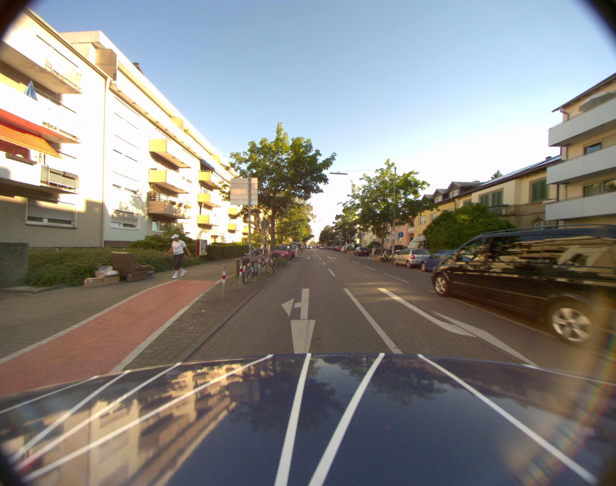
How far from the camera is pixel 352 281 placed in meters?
9.73

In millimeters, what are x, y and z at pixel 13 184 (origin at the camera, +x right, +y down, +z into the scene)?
(-12548, -2601, 9179)

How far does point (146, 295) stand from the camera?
20.5 ft

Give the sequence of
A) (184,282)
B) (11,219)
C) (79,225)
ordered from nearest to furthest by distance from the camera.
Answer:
1. (184,282)
2. (11,219)
3. (79,225)

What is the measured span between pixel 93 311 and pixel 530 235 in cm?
2750

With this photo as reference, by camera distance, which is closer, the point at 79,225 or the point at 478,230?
the point at 79,225

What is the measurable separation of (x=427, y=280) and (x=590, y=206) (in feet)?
40.9

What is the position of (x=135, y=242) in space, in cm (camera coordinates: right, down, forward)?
(-1224, -22, 1524)

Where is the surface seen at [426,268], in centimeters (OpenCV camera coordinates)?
(723, 140, 1337)

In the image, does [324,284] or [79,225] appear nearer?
[324,284]

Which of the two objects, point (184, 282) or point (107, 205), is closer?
point (184, 282)

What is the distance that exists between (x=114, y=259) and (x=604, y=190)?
2684 cm

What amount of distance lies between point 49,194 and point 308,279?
1435cm

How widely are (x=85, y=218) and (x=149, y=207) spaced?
208 inches

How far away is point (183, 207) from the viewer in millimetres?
21346

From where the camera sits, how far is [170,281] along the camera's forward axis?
8.24 m

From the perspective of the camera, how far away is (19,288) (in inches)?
232

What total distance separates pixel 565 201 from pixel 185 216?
1256 inches

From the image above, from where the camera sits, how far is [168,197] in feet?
71.0

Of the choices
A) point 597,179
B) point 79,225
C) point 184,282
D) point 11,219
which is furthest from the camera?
point 597,179

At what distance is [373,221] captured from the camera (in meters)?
21.9

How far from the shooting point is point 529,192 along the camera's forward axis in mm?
18590

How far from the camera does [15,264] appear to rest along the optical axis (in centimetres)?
581
